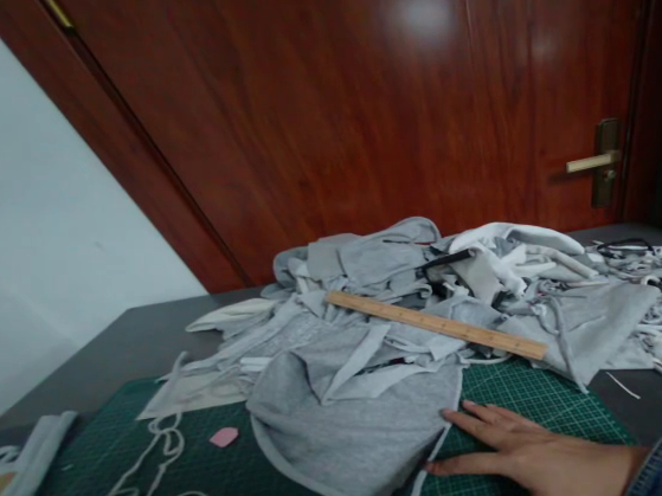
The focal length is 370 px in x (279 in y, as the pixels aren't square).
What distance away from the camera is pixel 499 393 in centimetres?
35.0

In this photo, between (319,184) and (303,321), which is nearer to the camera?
(303,321)

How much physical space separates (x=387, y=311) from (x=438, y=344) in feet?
0.342

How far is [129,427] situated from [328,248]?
14.93 inches

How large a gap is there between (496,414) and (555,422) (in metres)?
0.060

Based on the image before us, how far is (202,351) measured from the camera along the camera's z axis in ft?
2.254

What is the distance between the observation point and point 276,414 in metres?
0.409

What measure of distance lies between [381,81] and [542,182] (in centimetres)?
39.1

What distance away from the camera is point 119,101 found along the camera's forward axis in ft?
2.596

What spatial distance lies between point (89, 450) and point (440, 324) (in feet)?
1.352

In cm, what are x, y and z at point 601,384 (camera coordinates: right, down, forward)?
(28.0, 19.1, 31.2)

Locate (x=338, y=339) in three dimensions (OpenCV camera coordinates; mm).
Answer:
(6, 153, 483)

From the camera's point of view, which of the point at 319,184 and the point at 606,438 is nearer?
the point at 606,438

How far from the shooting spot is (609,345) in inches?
13.03

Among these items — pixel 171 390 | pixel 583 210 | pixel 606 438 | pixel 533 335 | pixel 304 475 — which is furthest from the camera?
pixel 583 210

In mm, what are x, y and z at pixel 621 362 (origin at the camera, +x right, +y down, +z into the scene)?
(313, 163, 322)

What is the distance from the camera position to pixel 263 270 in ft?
2.958

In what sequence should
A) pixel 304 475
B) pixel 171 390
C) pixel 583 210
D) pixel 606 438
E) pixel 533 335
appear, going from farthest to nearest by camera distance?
1. pixel 583 210
2. pixel 171 390
3. pixel 533 335
4. pixel 304 475
5. pixel 606 438

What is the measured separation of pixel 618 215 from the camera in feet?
2.489

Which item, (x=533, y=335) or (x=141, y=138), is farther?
(x=141, y=138)

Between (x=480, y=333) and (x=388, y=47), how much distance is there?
0.657m

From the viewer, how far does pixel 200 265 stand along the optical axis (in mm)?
893

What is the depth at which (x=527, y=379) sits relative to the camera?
0.355 meters
